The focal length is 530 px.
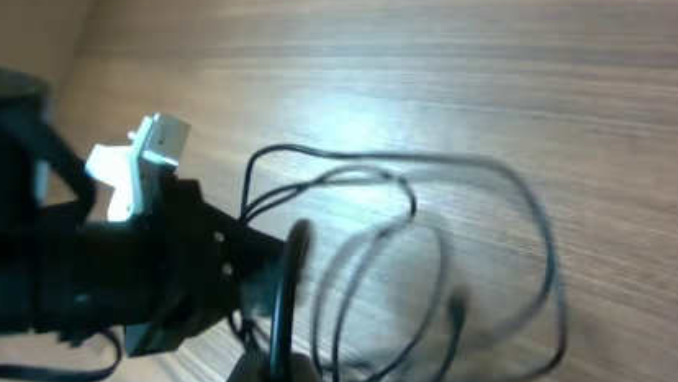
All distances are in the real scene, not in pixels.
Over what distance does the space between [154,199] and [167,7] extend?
1.768 ft

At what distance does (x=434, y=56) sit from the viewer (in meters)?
0.50

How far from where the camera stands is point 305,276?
50.0 centimetres

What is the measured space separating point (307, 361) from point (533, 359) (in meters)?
0.35

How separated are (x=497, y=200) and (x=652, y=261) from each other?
109 millimetres

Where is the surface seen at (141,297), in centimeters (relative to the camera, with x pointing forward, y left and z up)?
(25.9, 9.9, -5.4)

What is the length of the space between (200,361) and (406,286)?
0.24 metres

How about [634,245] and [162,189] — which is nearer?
[162,189]

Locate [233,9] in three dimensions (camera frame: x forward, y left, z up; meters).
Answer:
(0.655, 0.134, 0.229)

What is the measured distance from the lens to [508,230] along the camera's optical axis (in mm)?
424

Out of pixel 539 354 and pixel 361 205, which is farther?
pixel 361 205

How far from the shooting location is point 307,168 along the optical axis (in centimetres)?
53.3

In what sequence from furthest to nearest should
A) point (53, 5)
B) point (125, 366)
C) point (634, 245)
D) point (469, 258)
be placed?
1. point (53, 5)
2. point (125, 366)
3. point (469, 258)
4. point (634, 245)

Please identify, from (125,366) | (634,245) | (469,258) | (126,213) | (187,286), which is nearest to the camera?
(187,286)

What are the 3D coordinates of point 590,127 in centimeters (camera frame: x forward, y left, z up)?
(41.6, -18.5, 4.8)

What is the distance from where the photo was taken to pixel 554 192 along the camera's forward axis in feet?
1.36

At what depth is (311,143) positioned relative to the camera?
539mm

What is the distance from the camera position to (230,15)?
65.5 cm

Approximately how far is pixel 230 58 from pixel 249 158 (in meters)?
0.14

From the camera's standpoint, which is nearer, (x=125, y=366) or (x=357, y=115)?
(x=357, y=115)

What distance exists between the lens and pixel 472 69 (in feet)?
1.56

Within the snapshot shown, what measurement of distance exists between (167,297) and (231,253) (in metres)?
0.05

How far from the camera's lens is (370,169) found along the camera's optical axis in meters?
0.50
